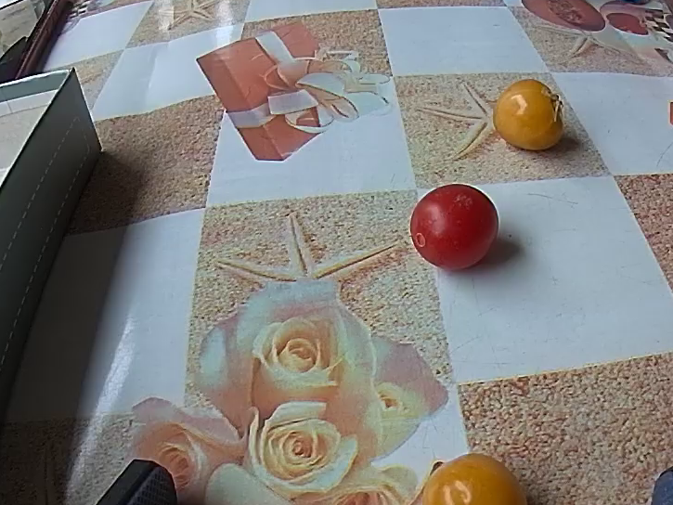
**Which one is closer up, the yellow tomato at <472, 504> or the desk at <593, 273>? Tell me briefly.**
The closer one is the yellow tomato.

**open gripper how much for the red tomato at <455, 225>? Tell me briefly.**
It's about 0.021 m across.

**What distance separates the shallow grey-walled box at <35, 187> from the camera? Tell me briefly.**
The camera is 0.139 m from the shallow grey-walled box at <35, 187>.

